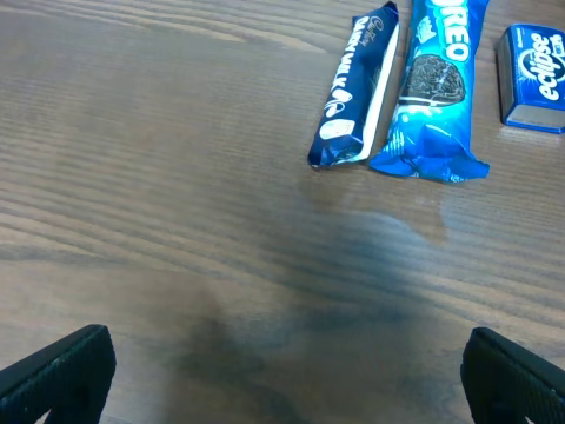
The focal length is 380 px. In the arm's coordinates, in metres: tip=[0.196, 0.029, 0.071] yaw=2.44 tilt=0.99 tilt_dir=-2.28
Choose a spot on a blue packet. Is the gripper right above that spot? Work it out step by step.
Blue packet: pixel (344, 137)
Where the gripper would land: (278, 387)
Error right in the image ≈ 0.033 m
Error up in the image ≈ 0.122 m
Image right, in the arm's axes = (cos(yaw), sin(yaw)) = (cos(2.44), sin(2.44)) = (-0.764, 0.645)
Image up, in the arm's axes = (-sin(yaw), cos(yaw)) = (-0.645, -0.764)
Move = error right * image right + error up * image up = 0.033 * (-0.764, 0.645) + 0.122 * (-0.645, -0.764) = (-0.104, -0.072) m
Goal = tip + move = (0.196, 0.029) + (-0.104, -0.072) = (0.092, -0.043) m
Distance to move = sqrt((-0.104)^2 + (-0.072)^2) = 0.126 m
Lined up (within 0.02 m)? 0.126 >= 0.02, so no
